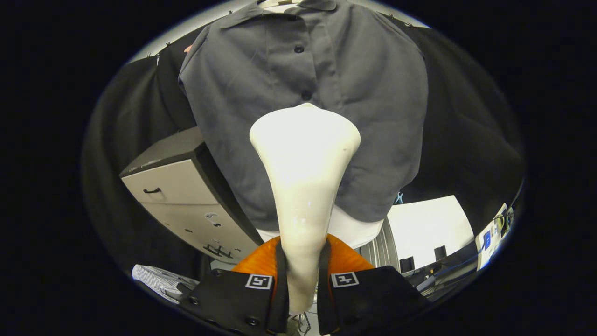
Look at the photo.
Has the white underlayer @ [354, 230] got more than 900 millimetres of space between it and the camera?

no

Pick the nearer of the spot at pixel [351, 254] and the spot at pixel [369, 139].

the spot at pixel [351, 254]

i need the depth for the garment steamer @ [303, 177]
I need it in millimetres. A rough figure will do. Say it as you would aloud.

one hundred twelve millimetres

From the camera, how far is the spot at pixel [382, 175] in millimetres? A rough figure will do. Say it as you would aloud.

two hundred seventy-three millimetres

